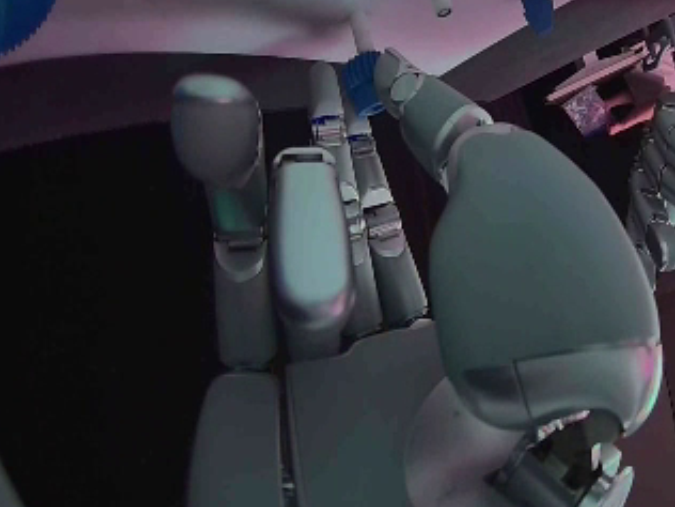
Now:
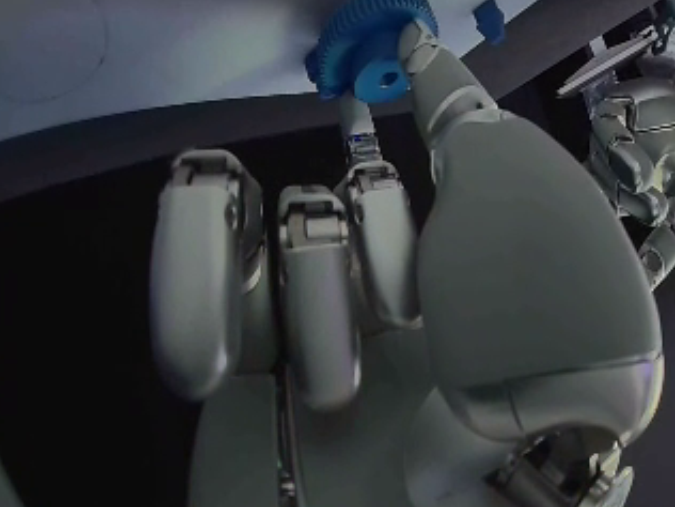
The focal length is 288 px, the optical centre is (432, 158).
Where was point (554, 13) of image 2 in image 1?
[581, 15]
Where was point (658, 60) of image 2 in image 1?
[648, 77]
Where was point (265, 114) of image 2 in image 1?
[269, 86]
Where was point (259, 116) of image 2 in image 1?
[261, 87]
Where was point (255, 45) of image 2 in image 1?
out of view
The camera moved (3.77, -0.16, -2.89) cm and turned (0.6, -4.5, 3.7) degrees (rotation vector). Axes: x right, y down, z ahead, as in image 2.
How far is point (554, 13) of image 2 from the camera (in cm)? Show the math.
In image 1: (581, 15)
Lens distortion: too large to triangulate
Estimated depth ≈ 29.3 cm
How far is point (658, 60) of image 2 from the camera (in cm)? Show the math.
In image 1: (648, 77)
Lens distortion: too large to triangulate
Estimated depth ≈ 131.1 cm
